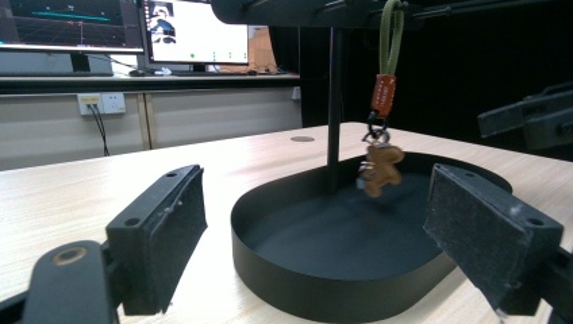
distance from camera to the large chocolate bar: large chocolate bar not visible
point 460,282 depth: 20 centimetres
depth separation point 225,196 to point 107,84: 88 centimetres
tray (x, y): 337,297
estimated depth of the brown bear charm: 29 centimetres
